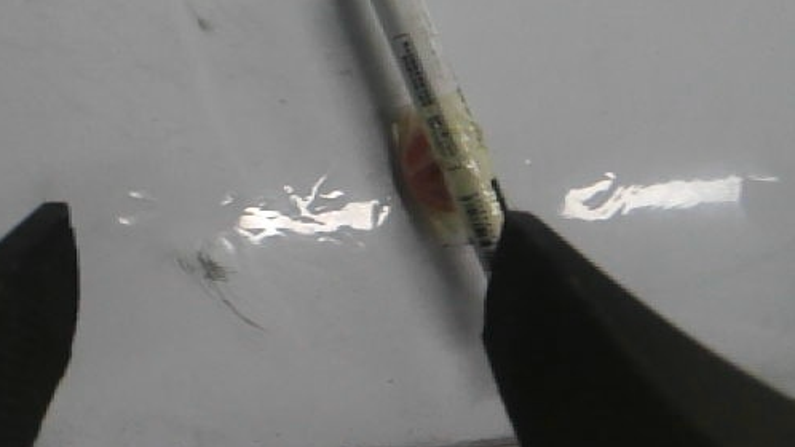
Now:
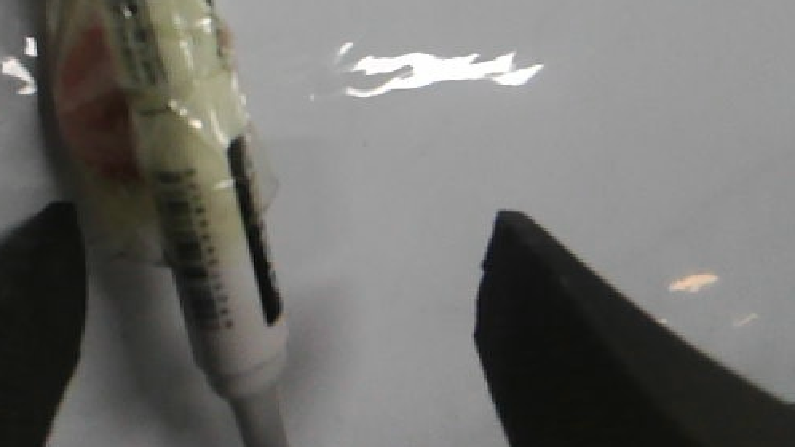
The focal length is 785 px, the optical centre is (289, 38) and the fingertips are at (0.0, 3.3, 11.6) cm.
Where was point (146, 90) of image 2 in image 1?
[449, 159]
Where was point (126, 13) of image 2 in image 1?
[436, 125]
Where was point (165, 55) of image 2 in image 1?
[456, 141]
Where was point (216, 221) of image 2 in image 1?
[491, 215]
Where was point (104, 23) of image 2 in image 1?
[425, 131]
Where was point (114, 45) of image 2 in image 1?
[431, 141]
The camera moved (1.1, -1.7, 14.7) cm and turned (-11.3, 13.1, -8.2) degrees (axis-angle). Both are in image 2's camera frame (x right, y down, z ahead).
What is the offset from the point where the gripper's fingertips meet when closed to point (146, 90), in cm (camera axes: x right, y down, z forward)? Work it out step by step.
Same point in image 1: (449, 159)
Lens distortion: small
Without the rotation = (449, 159) rotated by (11.3, -13.1, 8.2) degrees = (259, 11)
Disparity in x = 259 − 146 = 113 px
Pixels from centre = 259 − 289 = -30 px
Depth = (focal length × move right − pixels from centre × move ahead) / disparity = (785 × 1.1 − (-30) × 14.7) / 113 = (863.5 − (-441)) / 113 = 1304.5 / 113 = 11.5 cm
Right of the camera = (x − centre x) × depth / focal length = (146 − 289) × 11.5 / 785 = -2.1 cm
Down from the camera = (y − centre y) × depth / focal length = (90 − 38) × 11.5 / 785 = 0.8 cm
Offset = (right, down, depth) − fingertips = (-2.1, 0.8, 11.5) − (0.0, 3.3, 11.6) = (-2.1, -2.5, -0.1) cm
Between the fingers? no
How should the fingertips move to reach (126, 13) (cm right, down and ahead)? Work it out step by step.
Same point in image 1: (436, 125)
Lens distortion: small
Without the rotation = (436, 125) rotated by (11.3, -13.1, 8.2) degrees = (252, -24)
Disparity in x = 252 − 126 = 126 px
Pixels from centre = 252 − 289 = -37 px
Depth = (focal length × move right − pixels from centre × move ahead) / disparity = (785 × 1.1 − (-37) × 14.7) / 126 = (863.5 − (-543.9)) / 126 = 1407.4 / 126 = 11.2 cm
Right of the camera = (x − centre x) × depth / focal length = (126 − 289) × 11.2 / 785 = -2.3 cm
Down from the camera = (y − centre y) × depth / focal length = (13 − 38) × 11.2 / 785 = -0.4 cm
Offset = (right, down, depth) − fingertips = (-2.3, -0.4, 11.2) − (0.0, 3.3, 11.6) = (-2.3, -3.7, -0.4) cm
Between the fingers? no
